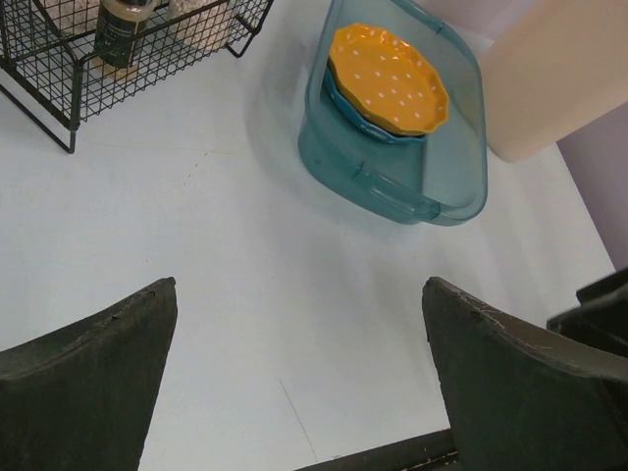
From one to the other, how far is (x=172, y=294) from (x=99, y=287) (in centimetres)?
23.0

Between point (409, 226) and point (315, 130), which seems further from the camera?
point (409, 226)

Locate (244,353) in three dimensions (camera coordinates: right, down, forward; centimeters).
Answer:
(-6.2, 10.5, 37.2)

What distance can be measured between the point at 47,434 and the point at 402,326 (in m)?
0.43

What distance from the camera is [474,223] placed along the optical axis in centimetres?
61.6

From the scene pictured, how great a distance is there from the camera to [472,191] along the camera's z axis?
1.686 ft

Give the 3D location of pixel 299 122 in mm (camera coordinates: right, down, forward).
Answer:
(-18, -141, 524)

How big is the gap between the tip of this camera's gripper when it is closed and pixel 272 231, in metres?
0.29

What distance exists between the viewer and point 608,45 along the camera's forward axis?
544mm

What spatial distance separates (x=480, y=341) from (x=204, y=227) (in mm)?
335

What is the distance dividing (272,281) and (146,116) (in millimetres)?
209

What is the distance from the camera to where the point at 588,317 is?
31.7 centimetres

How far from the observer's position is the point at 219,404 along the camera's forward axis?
1.131ft

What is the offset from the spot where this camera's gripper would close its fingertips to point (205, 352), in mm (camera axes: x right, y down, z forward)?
(-87, 81, 207)

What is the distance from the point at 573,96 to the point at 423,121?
215 millimetres

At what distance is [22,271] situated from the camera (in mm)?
312

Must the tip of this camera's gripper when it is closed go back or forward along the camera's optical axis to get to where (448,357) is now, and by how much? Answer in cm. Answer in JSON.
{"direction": "back", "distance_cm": 2.6}

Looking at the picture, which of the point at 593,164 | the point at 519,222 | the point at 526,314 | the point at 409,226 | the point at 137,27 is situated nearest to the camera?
the point at 137,27

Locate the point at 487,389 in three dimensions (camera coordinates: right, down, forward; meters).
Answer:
(0.040, 0.036, 0.098)

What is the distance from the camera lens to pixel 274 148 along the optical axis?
1.594ft

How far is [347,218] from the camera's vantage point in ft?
1.63

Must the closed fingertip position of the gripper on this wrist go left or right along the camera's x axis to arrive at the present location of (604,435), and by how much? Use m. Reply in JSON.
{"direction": "right", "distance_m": 0.047}

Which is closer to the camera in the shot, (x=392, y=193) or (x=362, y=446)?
(x=362, y=446)

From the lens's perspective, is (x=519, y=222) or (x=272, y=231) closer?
(x=272, y=231)

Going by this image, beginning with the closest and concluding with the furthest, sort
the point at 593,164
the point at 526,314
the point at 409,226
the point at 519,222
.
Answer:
the point at 409,226, the point at 526,314, the point at 519,222, the point at 593,164

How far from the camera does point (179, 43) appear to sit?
0.44 meters

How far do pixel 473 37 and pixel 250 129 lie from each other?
64.4 centimetres
